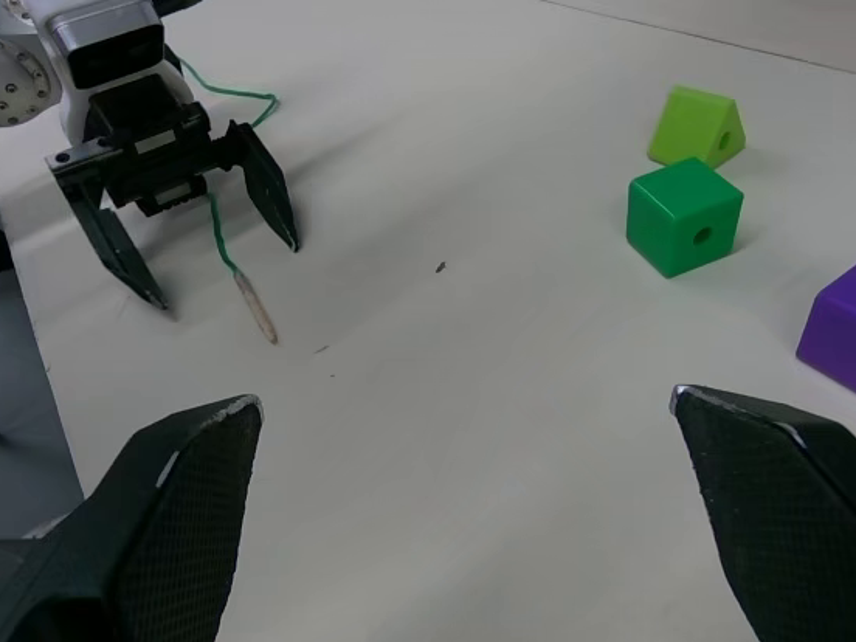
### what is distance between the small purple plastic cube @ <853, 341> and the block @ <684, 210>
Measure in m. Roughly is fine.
0.07m.

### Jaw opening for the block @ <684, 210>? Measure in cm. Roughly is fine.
4cm.

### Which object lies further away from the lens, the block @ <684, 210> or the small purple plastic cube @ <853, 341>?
The block.

